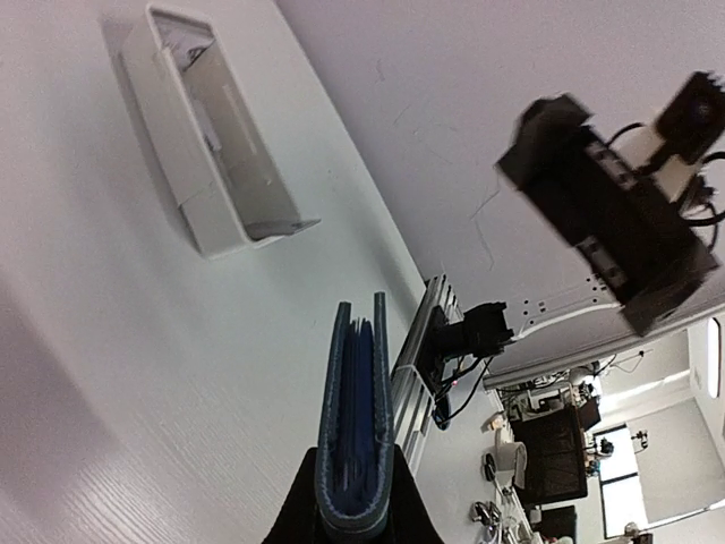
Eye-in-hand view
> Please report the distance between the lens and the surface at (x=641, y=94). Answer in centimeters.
It's roughly 54cm from the lens.
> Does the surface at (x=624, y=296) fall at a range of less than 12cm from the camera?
No
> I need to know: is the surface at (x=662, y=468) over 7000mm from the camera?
No
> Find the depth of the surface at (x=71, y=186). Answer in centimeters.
Looks like 24cm.
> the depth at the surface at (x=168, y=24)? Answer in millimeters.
299mm or so.
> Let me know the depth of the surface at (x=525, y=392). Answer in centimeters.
Its depth is about 268cm.
